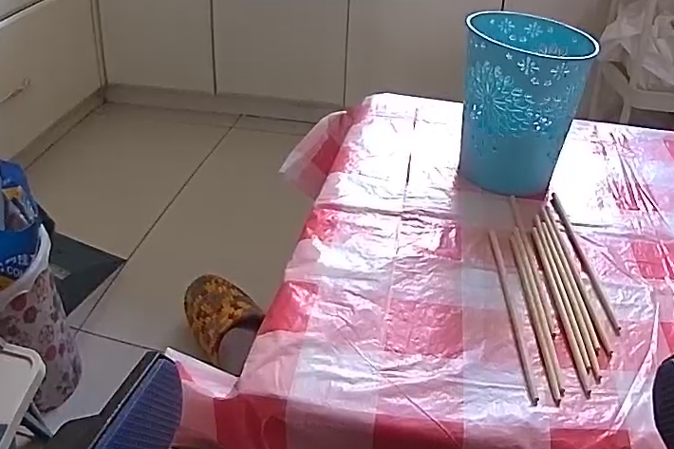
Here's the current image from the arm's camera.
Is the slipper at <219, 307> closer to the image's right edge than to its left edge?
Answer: no
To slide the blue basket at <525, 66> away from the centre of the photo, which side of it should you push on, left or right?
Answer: left
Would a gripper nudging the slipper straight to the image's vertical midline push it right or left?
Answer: right
